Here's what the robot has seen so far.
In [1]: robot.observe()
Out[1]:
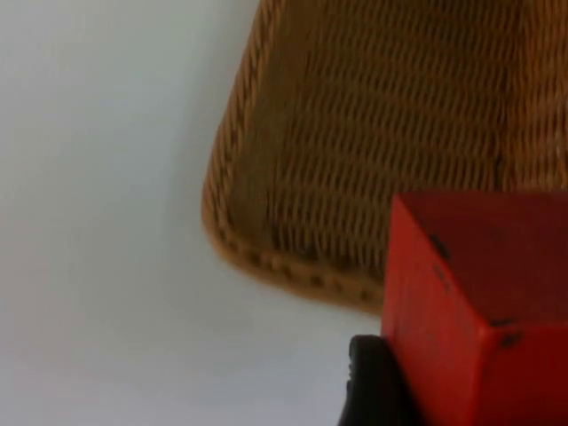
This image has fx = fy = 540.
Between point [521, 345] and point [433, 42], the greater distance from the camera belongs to point [433, 42].
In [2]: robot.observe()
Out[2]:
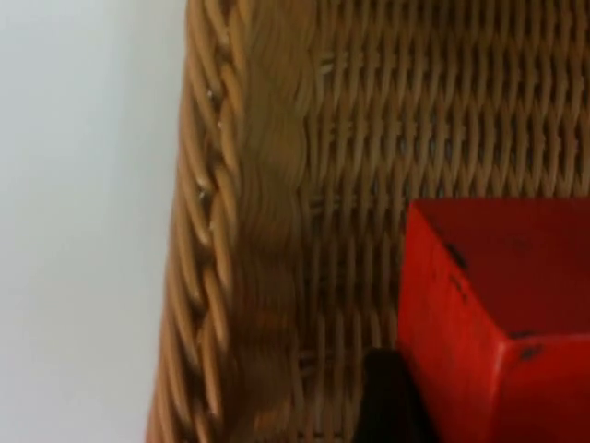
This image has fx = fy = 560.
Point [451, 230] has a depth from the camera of 118 mm.
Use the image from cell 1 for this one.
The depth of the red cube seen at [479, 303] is 72 mm.
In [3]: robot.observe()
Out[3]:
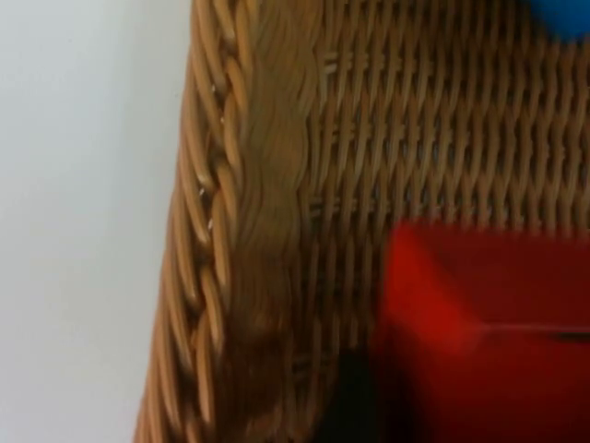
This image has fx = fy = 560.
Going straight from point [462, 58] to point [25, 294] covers 158 mm.
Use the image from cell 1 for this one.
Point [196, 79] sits 351 mm from the camera.
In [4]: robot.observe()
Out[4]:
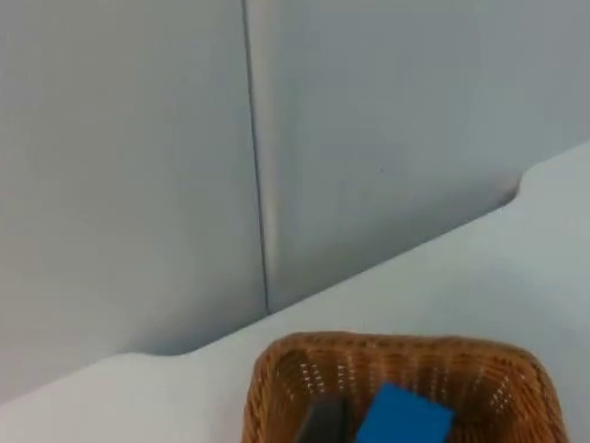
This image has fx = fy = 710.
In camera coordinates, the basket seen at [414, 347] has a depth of 474 mm.
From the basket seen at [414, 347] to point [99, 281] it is 219 mm.
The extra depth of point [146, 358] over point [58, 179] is 120 mm.
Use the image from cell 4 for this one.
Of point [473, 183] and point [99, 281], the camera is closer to point [99, 281].
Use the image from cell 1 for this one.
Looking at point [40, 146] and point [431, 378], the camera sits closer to point [431, 378].
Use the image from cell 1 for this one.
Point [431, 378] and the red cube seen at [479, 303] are 20 mm apart.
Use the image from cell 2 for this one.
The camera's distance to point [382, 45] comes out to 191 mm.
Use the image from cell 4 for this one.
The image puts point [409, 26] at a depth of 493 mm.
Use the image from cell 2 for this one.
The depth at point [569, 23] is 198 mm.
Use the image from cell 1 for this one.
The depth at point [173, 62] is 353 mm.
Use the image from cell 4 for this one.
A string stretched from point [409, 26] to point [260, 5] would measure 123 mm.
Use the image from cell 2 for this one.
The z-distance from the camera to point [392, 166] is 182 mm.
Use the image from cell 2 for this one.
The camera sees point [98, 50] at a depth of 193 mm.
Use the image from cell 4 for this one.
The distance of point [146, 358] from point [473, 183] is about 335 mm.
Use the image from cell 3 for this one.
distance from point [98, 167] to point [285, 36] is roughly 74 mm
